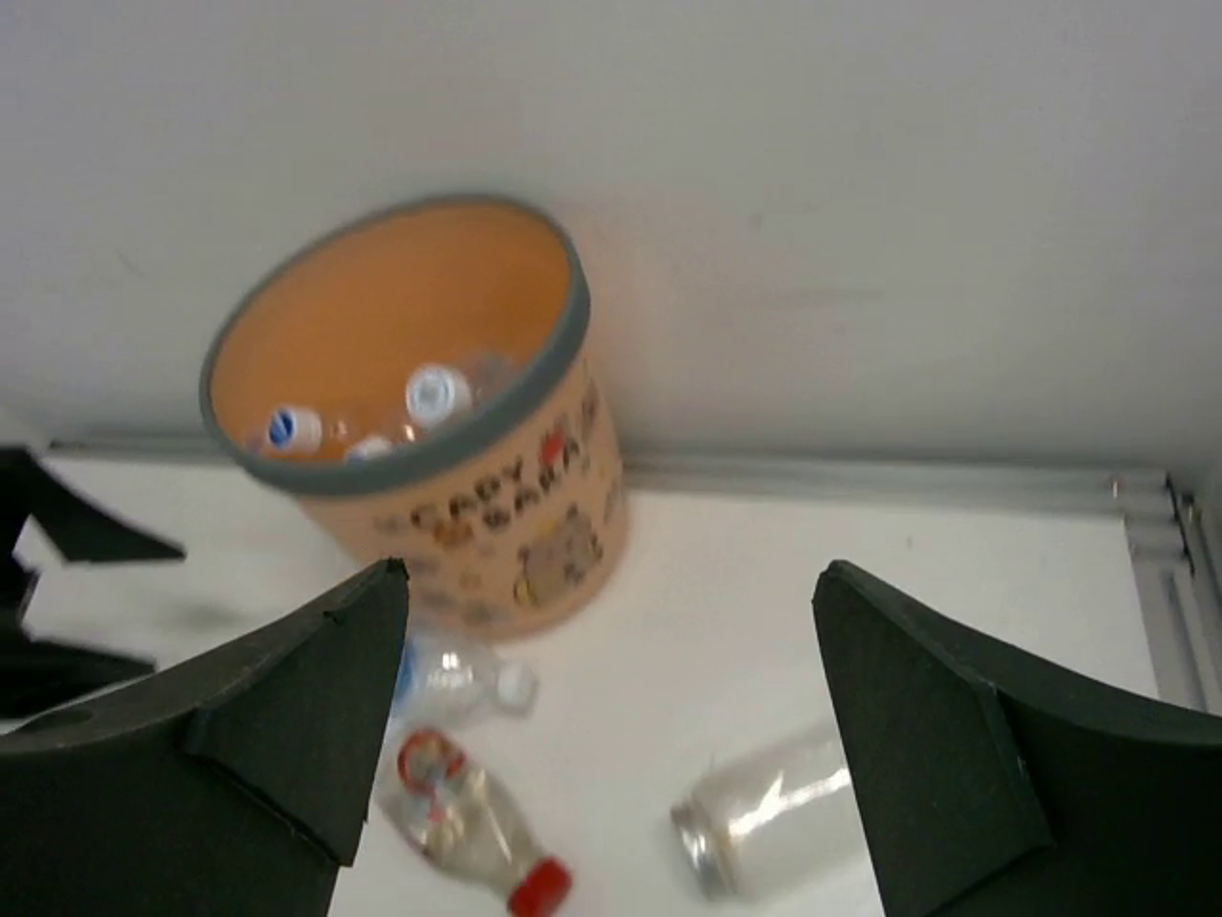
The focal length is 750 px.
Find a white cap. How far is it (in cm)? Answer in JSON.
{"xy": [440, 390], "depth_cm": 38.4}
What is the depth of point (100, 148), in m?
0.57
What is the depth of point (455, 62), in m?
0.46
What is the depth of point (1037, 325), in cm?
50.7
